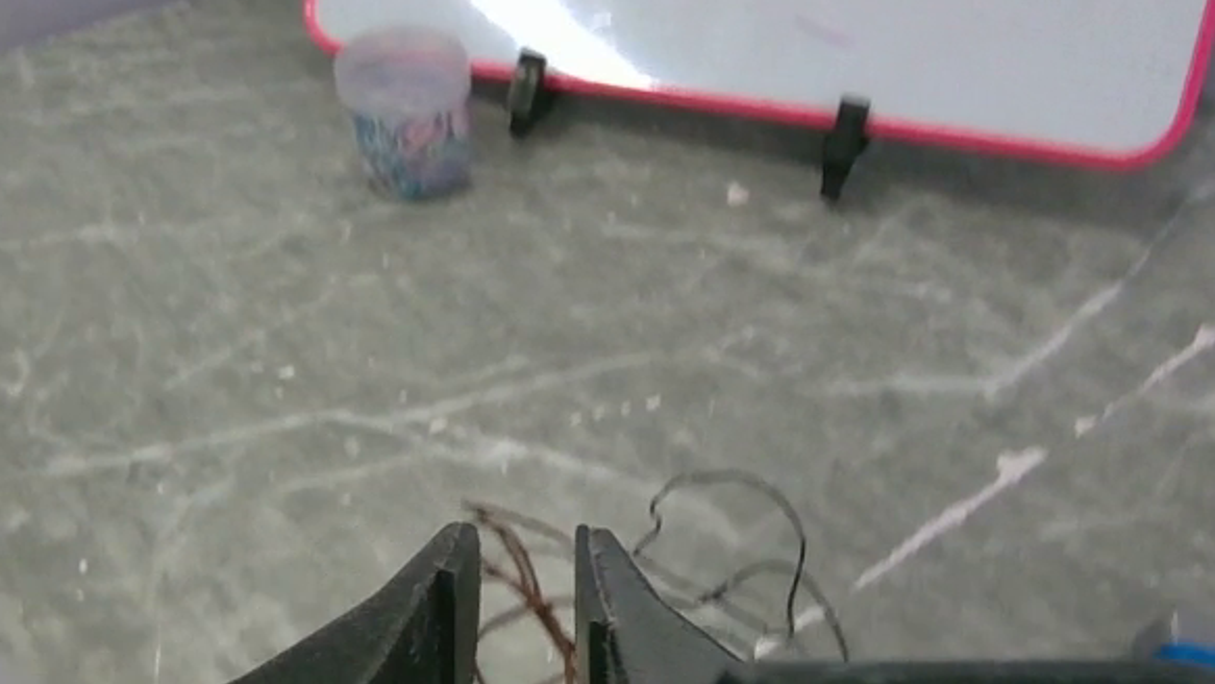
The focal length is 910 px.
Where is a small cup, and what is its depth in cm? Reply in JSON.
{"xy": [405, 109], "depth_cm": 38.5}
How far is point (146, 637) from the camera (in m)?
0.289
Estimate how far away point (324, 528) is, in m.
0.314
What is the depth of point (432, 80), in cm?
39.4
